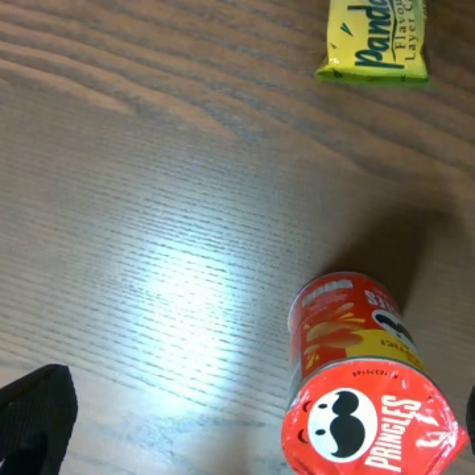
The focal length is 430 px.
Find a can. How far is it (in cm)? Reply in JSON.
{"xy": [368, 422], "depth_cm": 17.5}
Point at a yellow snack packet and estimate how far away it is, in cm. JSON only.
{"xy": [375, 27], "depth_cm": 20.2}
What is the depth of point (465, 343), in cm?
26.8
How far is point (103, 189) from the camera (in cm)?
25.6
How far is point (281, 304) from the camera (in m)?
0.269
